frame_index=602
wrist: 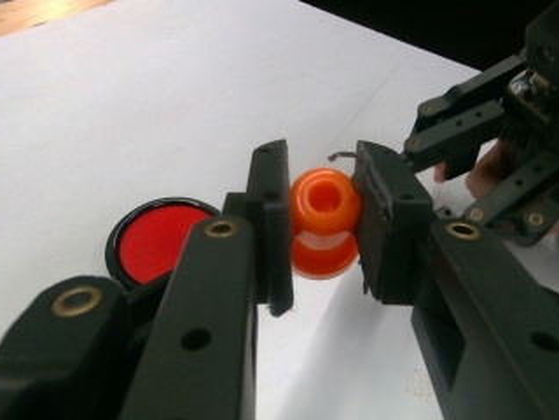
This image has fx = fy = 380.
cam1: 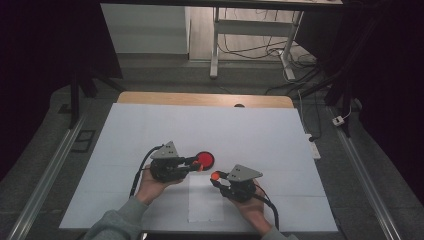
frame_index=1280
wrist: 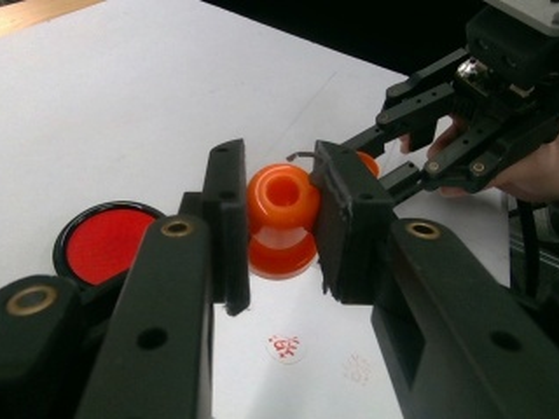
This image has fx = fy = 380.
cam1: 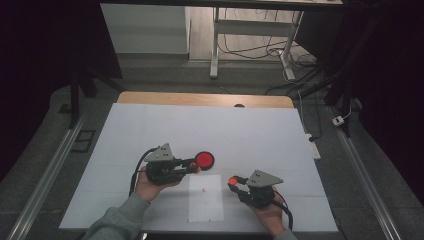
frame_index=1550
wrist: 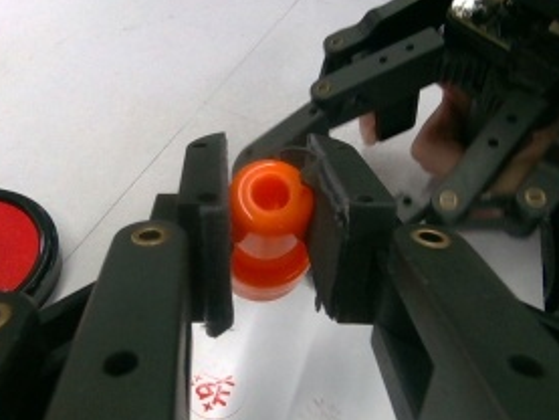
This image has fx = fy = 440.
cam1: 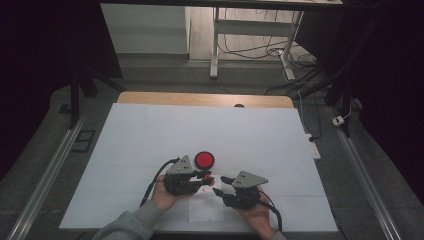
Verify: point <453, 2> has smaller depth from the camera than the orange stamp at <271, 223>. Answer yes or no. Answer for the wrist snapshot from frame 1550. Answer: no
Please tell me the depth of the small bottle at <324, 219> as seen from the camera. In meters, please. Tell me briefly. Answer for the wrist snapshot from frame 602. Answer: Estimated at 0.100 m.
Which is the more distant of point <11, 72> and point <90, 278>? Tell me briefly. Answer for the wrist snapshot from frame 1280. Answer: Point <11, 72> is the farther one.
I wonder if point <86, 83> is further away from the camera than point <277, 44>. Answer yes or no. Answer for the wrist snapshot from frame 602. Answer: no
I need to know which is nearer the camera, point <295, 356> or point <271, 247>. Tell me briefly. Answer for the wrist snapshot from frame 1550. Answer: Point <271, 247>, by the look of it.
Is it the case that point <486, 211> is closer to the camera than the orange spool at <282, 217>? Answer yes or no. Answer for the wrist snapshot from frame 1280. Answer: no
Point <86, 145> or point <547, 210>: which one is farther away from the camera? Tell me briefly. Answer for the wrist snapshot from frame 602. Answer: point <86, 145>
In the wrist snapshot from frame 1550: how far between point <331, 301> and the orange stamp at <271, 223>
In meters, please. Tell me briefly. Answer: Somewhere around 0.022 m.
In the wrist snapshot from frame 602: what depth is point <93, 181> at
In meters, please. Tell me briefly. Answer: 0.245 m.
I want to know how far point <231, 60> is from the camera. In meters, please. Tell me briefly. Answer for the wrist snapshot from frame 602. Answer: It's 0.368 m away.
